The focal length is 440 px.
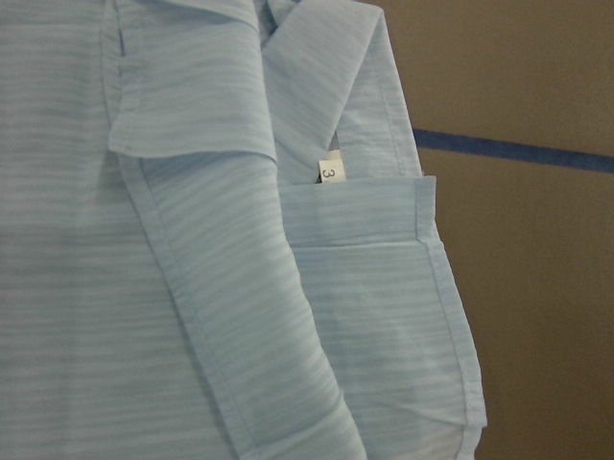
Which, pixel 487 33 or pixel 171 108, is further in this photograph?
pixel 487 33

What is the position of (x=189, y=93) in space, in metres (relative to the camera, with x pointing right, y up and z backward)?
(-0.052, 0.059, -0.194)

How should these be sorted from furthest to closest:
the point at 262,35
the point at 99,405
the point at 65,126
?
the point at 262,35, the point at 65,126, the point at 99,405

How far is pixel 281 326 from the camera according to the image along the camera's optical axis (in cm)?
17.2

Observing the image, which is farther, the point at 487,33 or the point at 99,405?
the point at 487,33

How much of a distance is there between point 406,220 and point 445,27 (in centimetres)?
12.1

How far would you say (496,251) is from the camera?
0.219m

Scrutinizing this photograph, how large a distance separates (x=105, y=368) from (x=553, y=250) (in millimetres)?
213

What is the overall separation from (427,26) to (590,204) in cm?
13.1

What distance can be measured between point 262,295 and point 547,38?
0.750ft

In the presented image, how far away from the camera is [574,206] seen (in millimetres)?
235

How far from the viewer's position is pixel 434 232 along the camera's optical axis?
0.210m

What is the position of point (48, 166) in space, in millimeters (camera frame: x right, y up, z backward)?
(-106, 26, -181)

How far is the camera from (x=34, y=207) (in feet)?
0.575

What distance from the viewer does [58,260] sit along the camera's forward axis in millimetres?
172

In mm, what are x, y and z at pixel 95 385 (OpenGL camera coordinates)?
(-79, -58, -164)

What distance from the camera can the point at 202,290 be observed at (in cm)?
17.6

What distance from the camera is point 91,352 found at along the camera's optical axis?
167 millimetres

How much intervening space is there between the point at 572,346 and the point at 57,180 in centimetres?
24.5

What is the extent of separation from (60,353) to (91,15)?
0.493 feet

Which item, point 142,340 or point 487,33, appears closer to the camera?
point 142,340

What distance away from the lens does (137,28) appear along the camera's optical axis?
20.2cm

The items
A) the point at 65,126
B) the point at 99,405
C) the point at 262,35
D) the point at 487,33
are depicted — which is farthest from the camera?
the point at 487,33
